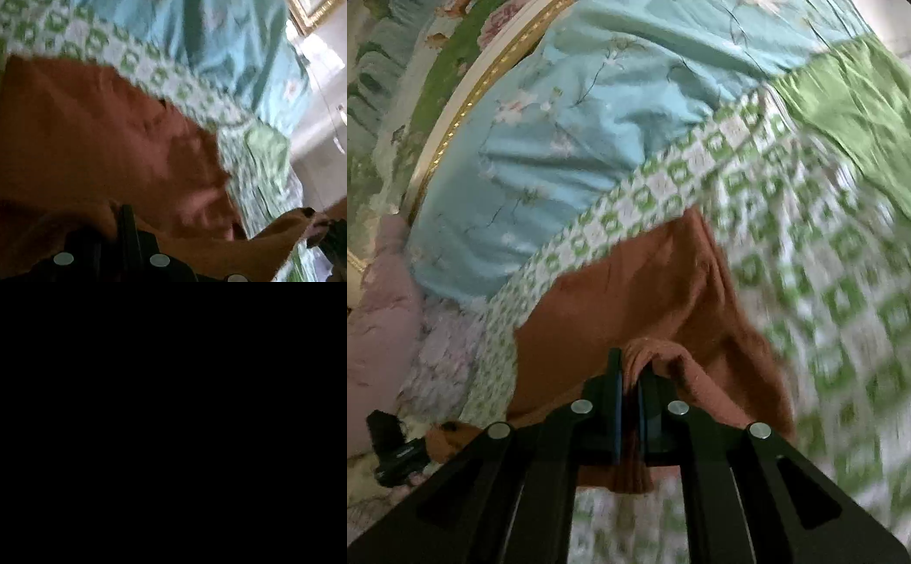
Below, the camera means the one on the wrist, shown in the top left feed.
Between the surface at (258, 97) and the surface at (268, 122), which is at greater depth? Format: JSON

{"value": "surface at (268, 122)"}

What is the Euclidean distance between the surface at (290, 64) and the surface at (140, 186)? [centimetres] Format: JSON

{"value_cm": 70.7}

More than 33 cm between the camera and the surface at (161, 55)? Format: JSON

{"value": true}

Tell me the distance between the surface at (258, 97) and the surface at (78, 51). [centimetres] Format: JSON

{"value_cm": 57.9}

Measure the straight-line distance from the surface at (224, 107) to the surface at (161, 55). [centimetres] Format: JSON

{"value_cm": 25.1}

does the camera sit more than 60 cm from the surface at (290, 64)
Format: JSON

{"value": true}

